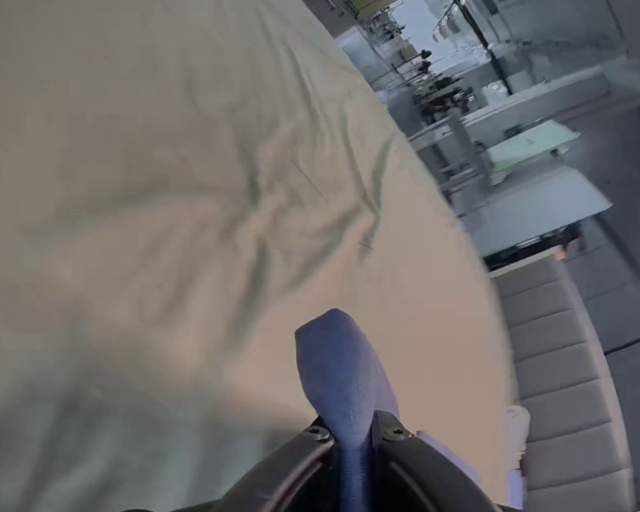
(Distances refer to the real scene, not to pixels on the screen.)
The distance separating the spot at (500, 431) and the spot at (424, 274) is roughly 50 centimeters.
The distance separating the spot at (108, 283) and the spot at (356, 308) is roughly 29 centimeters.
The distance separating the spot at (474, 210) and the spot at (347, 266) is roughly 382 centimeters.
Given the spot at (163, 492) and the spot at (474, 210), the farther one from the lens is the spot at (474, 210).
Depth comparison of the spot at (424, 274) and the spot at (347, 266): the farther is the spot at (424, 274).
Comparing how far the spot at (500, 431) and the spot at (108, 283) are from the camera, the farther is the spot at (500, 431).
